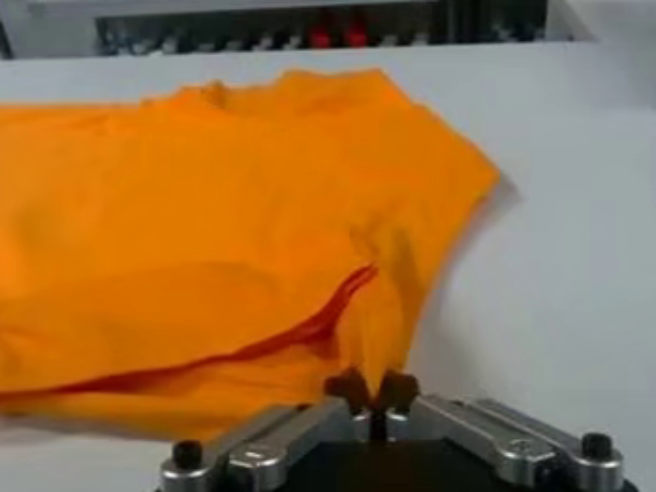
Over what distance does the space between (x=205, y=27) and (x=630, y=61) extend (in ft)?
3.947

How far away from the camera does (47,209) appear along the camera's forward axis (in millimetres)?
384

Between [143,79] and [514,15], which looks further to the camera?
[514,15]

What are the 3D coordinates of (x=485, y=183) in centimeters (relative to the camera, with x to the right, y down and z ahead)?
(9.1, -3.6, 35.4)

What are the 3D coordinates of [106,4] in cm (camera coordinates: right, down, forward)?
(-46.2, -50.4, 132.1)

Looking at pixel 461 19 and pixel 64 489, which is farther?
pixel 461 19

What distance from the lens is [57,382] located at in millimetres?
238

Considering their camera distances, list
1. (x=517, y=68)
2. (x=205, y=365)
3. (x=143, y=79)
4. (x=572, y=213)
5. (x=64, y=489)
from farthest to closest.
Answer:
1. (x=143, y=79)
2. (x=517, y=68)
3. (x=572, y=213)
4. (x=205, y=365)
5. (x=64, y=489)

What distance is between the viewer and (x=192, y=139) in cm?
45.1

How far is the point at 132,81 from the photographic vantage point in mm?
585

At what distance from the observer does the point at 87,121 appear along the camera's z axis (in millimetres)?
496

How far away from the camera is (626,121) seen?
1.378 ft

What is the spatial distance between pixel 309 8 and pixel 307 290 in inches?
50.98

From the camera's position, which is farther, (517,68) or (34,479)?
(517,68)

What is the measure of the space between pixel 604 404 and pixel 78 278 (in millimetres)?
245

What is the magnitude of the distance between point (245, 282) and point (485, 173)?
0.531ft

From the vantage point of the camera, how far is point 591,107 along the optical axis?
44.4 cm

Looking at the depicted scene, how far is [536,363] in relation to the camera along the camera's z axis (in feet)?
0.782

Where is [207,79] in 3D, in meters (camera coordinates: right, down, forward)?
(-0.108, -0.151, 0.571)

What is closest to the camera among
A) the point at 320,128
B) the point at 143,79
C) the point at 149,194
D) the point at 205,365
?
the point at 205,365

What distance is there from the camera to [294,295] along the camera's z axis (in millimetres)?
273

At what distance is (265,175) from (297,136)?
0.056 metres
